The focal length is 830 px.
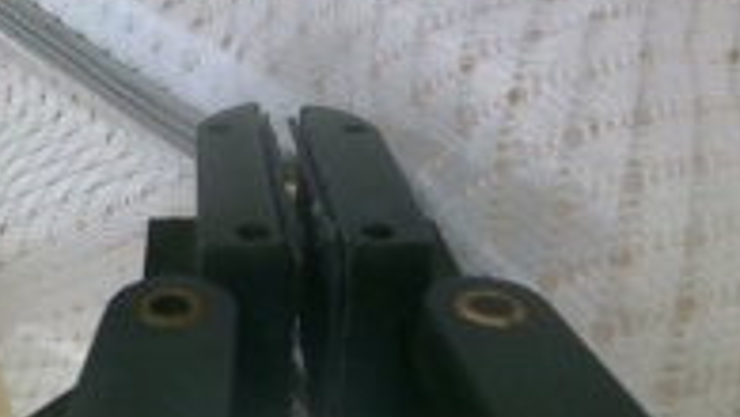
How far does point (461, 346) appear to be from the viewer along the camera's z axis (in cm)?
6.6

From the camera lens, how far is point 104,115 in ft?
0.43

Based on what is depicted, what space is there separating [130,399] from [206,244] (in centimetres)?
2.0

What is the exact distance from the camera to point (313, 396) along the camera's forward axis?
8.7 cm

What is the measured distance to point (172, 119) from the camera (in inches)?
4.80

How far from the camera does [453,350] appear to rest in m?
0.07

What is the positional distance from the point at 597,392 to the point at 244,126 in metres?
0.05

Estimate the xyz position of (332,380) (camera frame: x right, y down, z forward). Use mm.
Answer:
(-4, 16, 81)

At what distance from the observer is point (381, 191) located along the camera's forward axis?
8.3cm

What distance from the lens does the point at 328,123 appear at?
0.315 ft

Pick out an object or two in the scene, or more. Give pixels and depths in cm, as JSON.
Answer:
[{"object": "zipper", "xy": [51, 28], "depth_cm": 13.1}]

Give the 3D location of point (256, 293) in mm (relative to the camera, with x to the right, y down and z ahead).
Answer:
(-11, 8, 76)

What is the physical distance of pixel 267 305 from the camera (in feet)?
0.25
